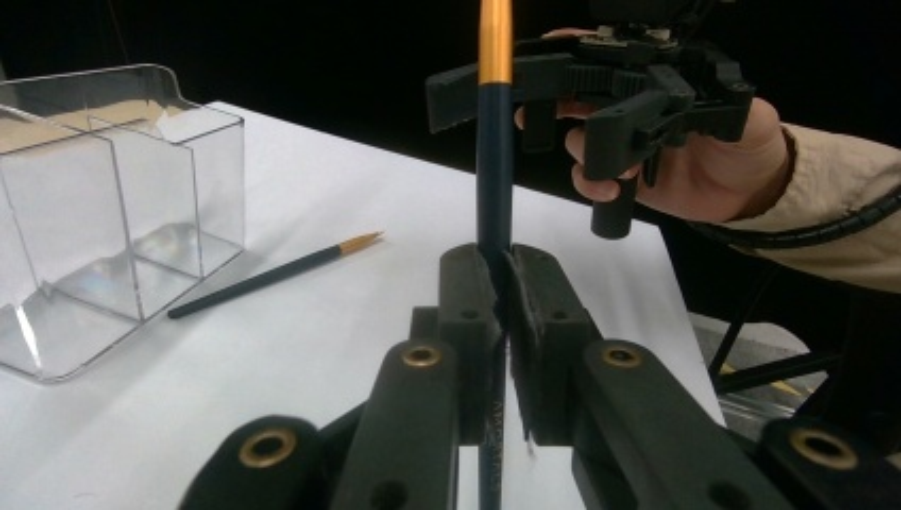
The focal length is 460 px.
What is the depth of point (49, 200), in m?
0.159
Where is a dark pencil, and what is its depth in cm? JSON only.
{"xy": [358, 243], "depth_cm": 31.8}
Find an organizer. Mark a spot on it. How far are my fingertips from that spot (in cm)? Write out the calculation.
Where the fingertips would meet: pixel (490, 286), depth: about 11.4 cm
Organizer: pixel (124, 156), depth: about 18.1 cm
Ahead = object depth - fingertip depth = 18.1 - 11.4 = 6.7 cm
Right of the fingertips: about -13.9 cm
Down from the fingertips: about -4.7 cm
Total distance = sqrt(ahead^2 + right^2 + down^2) = sqrt(6.7^2 + (-13.9)^2 + (-4.7)^2) = 16.1 cm
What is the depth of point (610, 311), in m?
0.323
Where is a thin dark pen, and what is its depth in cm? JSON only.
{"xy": [489, 164], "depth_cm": 9.0}
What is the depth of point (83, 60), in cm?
108.6
